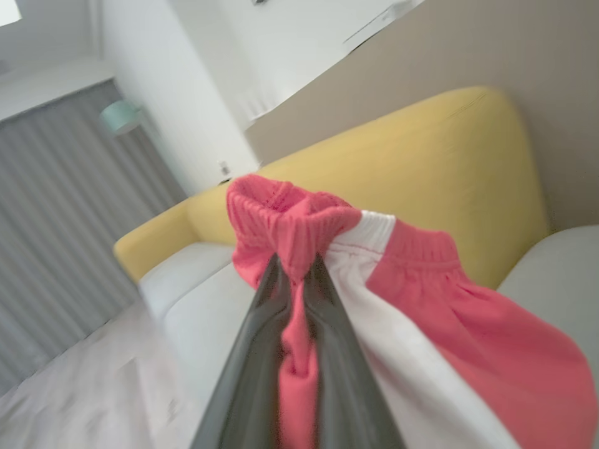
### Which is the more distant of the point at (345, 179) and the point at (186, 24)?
the point at (186, 24)

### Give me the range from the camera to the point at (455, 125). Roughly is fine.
around 63 centimeters

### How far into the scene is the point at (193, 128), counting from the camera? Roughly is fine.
around 225 centimeters

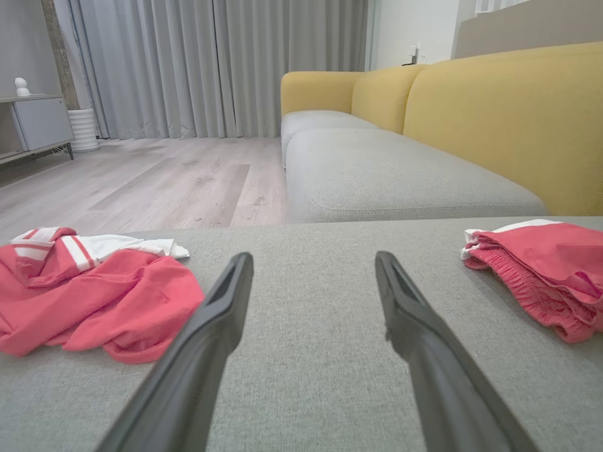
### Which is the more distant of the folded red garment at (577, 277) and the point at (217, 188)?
the point at (217, 188)

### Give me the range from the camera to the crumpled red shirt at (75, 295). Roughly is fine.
around 25 centimeters

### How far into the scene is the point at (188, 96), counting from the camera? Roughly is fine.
around 344 centimeters

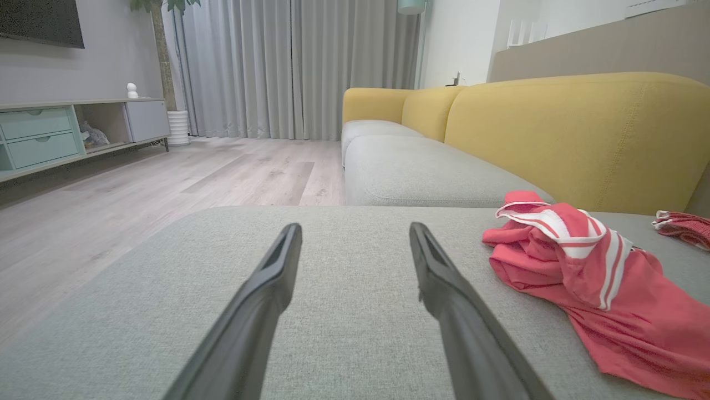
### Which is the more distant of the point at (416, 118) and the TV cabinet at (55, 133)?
the point at (416, 118)

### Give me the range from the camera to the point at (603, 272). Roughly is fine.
around 22 centimeters

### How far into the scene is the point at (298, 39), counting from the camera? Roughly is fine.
around 329 centimeters

